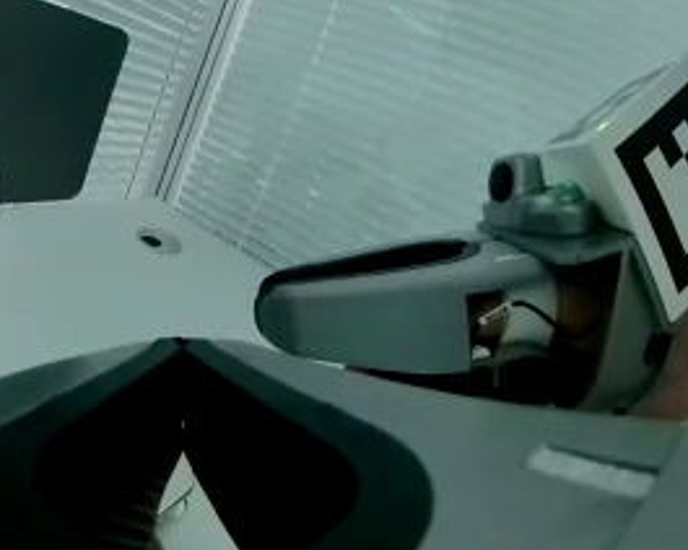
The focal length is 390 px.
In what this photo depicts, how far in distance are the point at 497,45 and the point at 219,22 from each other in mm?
423

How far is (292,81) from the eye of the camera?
569 millimetres

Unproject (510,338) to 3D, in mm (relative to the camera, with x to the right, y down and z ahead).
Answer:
(53, 21, 138)

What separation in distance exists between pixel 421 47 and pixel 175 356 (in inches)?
22.70

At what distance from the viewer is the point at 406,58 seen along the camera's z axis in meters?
0.540

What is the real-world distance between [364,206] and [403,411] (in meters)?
0.545

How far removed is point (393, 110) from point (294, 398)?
55.7 cm

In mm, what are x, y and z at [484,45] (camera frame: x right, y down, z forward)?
(219, -300, 518)

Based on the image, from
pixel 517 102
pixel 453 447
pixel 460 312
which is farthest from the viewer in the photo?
pixel 517 102

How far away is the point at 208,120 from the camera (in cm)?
60.2

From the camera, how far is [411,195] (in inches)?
23.55

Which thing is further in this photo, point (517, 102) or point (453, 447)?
point (517, 102)

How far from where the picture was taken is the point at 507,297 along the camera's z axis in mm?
132

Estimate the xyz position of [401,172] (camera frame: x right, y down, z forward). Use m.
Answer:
(0.088, -0.145, 0.590)

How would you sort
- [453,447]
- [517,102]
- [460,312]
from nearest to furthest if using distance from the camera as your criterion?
[453,447], [460,312], [517,102]

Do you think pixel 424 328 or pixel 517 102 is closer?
pixel 424 328

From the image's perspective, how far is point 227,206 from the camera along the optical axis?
0.640 meters

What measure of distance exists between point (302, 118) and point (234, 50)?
166mm

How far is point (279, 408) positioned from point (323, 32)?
60.5cm

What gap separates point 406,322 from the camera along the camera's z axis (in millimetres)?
136

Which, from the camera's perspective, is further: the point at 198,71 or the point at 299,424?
the point at 198,71

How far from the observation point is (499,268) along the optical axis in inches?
5.17

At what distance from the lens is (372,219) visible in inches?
24.16
